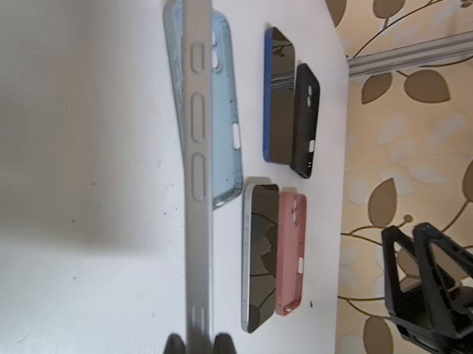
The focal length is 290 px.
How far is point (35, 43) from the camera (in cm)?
13.7
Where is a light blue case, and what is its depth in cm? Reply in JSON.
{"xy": [228, 181], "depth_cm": 27.2}
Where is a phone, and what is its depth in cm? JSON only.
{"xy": [259, 235], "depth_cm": 31.2}
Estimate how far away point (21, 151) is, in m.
0.133
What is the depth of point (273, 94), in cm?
33.3
